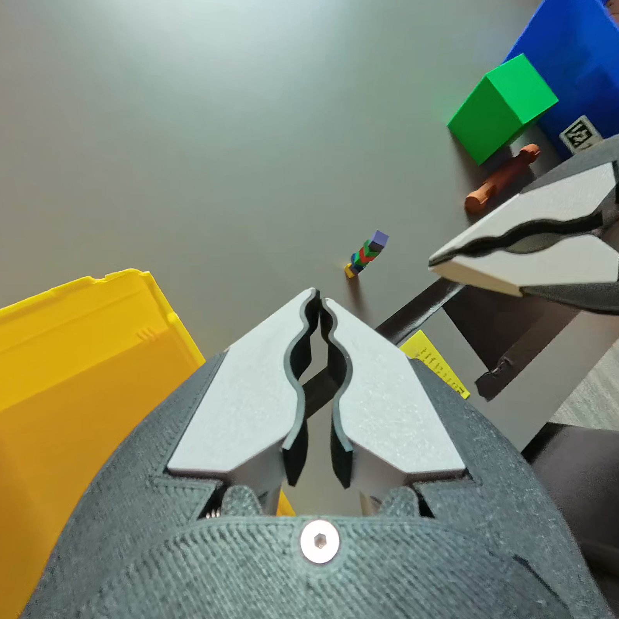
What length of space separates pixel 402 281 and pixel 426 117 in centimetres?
19.8

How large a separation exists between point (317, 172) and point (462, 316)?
0.202m

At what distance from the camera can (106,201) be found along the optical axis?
268 mm

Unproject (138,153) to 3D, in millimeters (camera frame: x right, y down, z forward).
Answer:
(-144, -131, 283)

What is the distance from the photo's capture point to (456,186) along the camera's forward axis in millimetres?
343

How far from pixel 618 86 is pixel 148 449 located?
488mm

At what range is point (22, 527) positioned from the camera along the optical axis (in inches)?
7.99

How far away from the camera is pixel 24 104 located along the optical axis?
274 millimetres

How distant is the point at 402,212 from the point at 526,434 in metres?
0.252

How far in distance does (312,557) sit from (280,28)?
0.444 metres

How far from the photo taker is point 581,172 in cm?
16.1

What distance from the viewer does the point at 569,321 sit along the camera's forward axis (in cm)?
33.0

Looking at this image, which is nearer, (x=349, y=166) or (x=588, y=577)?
(x=588, y=577)

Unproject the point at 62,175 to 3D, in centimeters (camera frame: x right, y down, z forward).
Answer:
(-19.4, -10.5, 26.6)

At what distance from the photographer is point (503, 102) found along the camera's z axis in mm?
303

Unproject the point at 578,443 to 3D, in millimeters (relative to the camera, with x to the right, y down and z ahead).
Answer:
(253, 125, 273)

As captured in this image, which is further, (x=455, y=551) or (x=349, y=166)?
(x=349, y=166)

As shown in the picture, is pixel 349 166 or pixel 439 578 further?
pixel 349 166

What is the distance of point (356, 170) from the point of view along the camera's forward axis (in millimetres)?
323

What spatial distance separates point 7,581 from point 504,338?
0.429m

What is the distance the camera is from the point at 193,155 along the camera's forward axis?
292 mm
